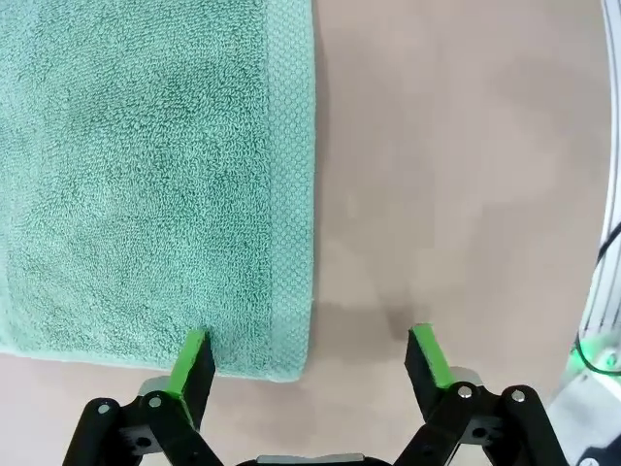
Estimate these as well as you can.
Question: What depth does the camera see the spot at (446, 30) at, in mm? No need to be exact. Number only.
Answer: 113

Question: I want to know how far the spot at (217, 183) is from the camera. Measure in mm. No need to be exact. Number only.
Answer: 131

Question: Roughly how far is the spot at (446, 30) from the spot at (142, 121) in the actual scene, in mm? No need to be exact. Number only.
Answer: 125

Question: Say the depth of the spot at (44, 313). Measure in mm. No need to be exact. Number only.
Answer: 150

Question: Of the two, the spot at (142, 121) and the spot at (326, 302), which is closest to the camera?
Answer: spot at (142, 121)

Question: Estimate how far from the lens the spot at (296, 250) is. Measure in mm. No need to be exact. Number only.
Answer: 139

Question: What's the range from the camera to the spot at (55, 236), in mm? No need to be exact. Number only.
Answer: 137

